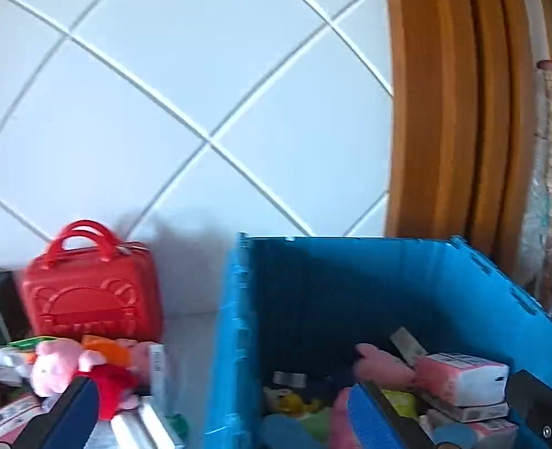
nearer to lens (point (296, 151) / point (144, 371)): point (144, 371)
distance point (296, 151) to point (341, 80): 0.22 metres
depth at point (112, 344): 0.57 metres
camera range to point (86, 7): 0.57 metres
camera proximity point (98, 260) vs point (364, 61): point (98, 260)
